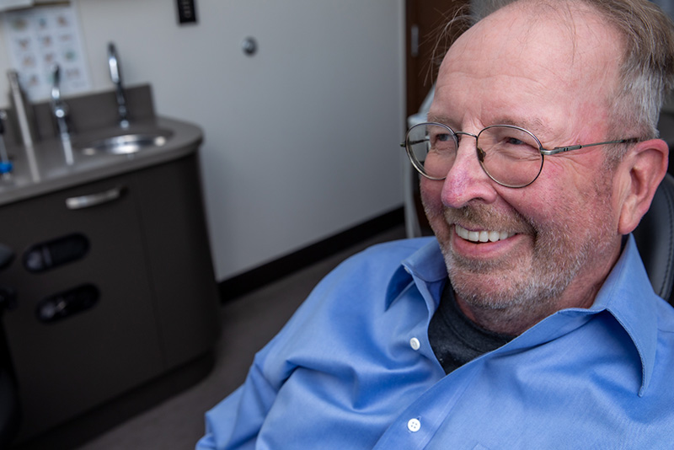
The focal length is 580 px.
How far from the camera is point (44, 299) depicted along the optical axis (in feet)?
5.91

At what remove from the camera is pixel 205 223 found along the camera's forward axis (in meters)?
2.21

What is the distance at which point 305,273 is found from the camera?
318 centimetres

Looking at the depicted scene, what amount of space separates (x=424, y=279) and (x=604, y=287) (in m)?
0.31

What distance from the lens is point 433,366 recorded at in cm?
99

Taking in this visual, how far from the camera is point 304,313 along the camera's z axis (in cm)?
125

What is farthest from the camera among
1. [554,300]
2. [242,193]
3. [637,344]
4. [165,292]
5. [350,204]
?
[350,204]

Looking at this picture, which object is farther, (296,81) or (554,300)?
(296,81)

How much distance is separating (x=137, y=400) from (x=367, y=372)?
1474mm

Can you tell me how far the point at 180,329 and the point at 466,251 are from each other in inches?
59.7

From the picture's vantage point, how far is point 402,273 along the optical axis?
1.14 meters

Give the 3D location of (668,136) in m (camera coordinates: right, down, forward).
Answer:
(0.78, -0.21, 1.38)

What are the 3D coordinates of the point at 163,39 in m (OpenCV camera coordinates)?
(-0.71, -0.76, 2.41)

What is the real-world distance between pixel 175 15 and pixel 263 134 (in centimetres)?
68

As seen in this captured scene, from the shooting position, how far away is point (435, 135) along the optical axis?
100cm

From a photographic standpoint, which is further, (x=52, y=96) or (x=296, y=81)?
(x=296, y=81)

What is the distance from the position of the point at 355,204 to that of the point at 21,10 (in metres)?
1.93

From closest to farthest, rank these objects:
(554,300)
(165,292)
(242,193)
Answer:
(554,300) → (165,292) → (242,193)

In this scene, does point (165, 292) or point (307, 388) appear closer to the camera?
point (307, 388)

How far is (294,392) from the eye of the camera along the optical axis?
1.08m

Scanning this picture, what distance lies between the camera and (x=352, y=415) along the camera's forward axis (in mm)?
1006

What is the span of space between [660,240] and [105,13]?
2063 mm

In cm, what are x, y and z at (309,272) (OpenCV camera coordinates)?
(-15, 26, 319)
